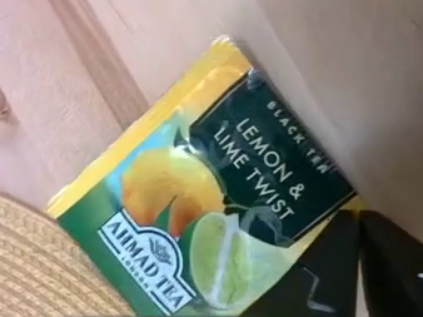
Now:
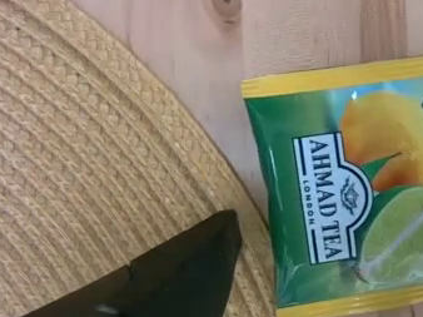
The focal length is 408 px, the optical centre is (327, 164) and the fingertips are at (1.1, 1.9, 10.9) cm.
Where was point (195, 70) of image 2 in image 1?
[8, 164]
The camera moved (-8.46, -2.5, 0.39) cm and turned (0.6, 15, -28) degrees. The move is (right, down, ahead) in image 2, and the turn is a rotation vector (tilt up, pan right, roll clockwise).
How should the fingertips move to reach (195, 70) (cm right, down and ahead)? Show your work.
In image 1: (8, 164)
Lens distortion: small
Corrected for the turn = (8, 164) rotated by (-0.6, -15, 28) degrees = (-156, -55)
Shift in x = -156 - 195 = -351 px
Pixels from centre = -156 - 327 = -483 px
Depth = (focal length * move right - pixels from centre * move ahead) / shift = (408 * (-8.46) - (-483) * 0.39) / (-351) = (-3451.68 - (-188.37)) / (-351) = -3263.31 / (-351) = 9.3 cm
Right of the camera = (x - centre x) * depth / focal length = (195 - 327) * 9.3 / 408 = -3.0 cm
Down from the camera = (y - centre y) * depth / focal length = (70 - 164) * 9.3 / 408 = -2.1 cm
Offset = (right, down, depth) - fingertips = (-3.0, -2.1, 9.3) - (1.1, 1.9, 10.9) = (-4.1, -4.0, -1.6) cm
Between the fingers? no
